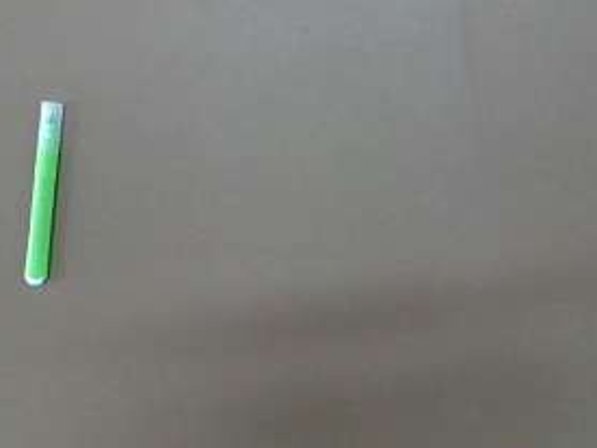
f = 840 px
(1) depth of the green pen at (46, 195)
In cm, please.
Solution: 59.9
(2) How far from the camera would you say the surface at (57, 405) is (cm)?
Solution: 62.6
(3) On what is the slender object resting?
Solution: It is resting on a plain grey-brown surface.
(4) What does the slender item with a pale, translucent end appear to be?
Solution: A green pen or marker
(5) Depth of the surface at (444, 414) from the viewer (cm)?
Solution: 60.4
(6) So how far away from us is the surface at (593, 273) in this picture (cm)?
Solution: 58.2
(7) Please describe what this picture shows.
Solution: The picture shows a slender green object with a pale, translucent end, resembling a pen or marker, lying on an otherwise empty grey-brown surface.
